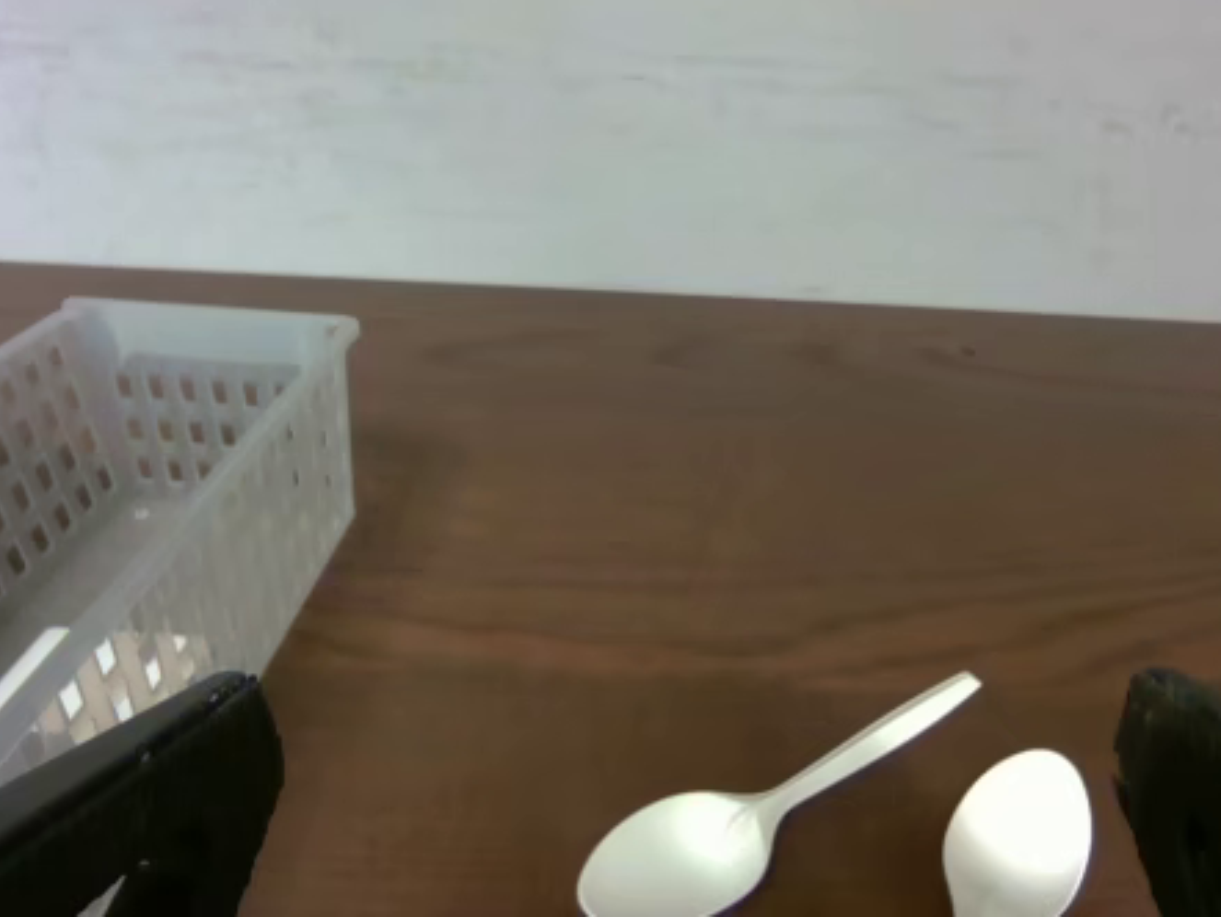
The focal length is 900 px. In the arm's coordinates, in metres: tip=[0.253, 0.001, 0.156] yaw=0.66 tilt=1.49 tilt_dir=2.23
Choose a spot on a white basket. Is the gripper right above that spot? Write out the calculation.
White basket: pixel (109, 520)
Going straight down, the gripper lands: below the picture
Offset right in the picture ≈ -0.240 m
Offset up in the picture ≈ 0.242 m
Picture right, in the arm's axes = (cos(yaw), sin(yaw)) = (cos(0.66), sin(0.66)) = (0.790, 0.613)
Picture up, in the arm's axes = (-sin(yaw), cos(yaw)) = (-0.613, 0.790)
Move = offset right * picture right + offset up * picture up = -0.240 * (0.790, 0.613) + 0.242 * (-0.613, 0.790) = (-0.338, 0.044) m
New position = tip + move = (0.253, 0.001) + (-0.338, 0.044) = (-0.085, 0.045) m
Length of the move = sqrt((-0.338)^2 + 0.044^2) = 0.341 m
Lined up (within 0.02 m)? 0.341 >= 0.02, so no
